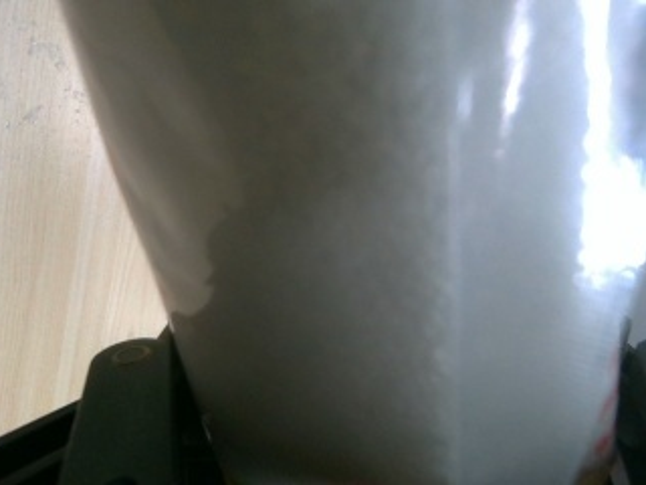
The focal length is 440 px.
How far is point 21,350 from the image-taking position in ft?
0.674

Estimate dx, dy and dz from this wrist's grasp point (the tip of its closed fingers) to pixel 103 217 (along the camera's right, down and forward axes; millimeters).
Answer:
(-131, -20, 129)

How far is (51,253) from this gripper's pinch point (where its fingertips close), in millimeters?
170

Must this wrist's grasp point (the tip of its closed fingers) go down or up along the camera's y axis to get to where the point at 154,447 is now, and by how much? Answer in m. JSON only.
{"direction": "down", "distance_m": 0.021}

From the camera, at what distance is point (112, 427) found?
61 millimetres

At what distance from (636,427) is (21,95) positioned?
0.216 meters

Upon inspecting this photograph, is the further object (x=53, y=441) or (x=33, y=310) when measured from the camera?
(x=33, y=310)

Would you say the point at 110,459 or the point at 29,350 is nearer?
the point at 110,459

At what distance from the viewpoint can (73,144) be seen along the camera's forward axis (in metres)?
0.207

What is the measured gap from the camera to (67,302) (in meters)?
0.229

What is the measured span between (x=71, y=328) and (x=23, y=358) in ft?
0.101

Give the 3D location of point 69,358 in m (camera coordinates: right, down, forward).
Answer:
(-0.138, 0.063, 0.241)

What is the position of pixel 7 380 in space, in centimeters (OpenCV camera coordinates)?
(-14.3, 6.3, 20.2)

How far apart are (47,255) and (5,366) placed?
0.052m

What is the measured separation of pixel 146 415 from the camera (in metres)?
0.064

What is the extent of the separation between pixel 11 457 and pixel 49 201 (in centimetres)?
16.0

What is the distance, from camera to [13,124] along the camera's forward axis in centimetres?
17.3

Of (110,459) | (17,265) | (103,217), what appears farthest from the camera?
(103,217)

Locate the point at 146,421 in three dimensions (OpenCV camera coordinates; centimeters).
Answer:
(-2.5, 2.5, 6.2)

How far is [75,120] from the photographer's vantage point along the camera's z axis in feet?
0.671

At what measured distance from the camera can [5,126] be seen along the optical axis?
0.557 ft

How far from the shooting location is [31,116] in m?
0.181

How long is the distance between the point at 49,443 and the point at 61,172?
0.539 feet

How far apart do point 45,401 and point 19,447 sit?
7.64 inches

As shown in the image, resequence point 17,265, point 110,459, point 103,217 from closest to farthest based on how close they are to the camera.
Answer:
point 110,459 → point 17,265 → point 103,217

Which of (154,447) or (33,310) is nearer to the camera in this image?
(154,447)

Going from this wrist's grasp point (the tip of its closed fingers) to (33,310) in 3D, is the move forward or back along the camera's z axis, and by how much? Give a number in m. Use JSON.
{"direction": "forward", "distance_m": 0.094}
